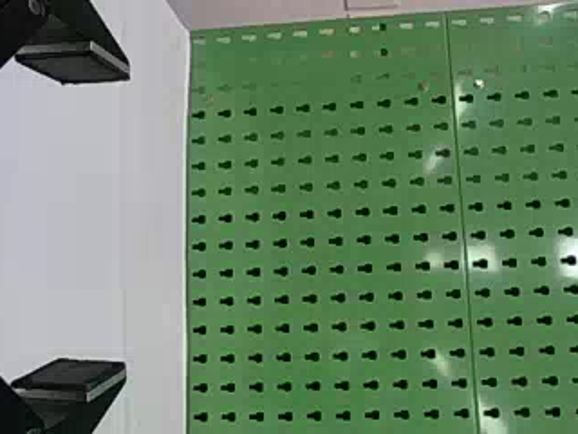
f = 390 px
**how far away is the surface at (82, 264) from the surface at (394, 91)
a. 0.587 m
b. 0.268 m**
a

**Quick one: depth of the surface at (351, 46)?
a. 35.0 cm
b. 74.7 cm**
b

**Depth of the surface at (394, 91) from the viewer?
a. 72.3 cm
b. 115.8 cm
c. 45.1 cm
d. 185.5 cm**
a

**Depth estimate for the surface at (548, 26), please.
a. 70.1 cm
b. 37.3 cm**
a

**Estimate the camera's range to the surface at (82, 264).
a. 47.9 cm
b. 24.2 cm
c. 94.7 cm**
a

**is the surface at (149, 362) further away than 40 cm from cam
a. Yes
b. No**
a

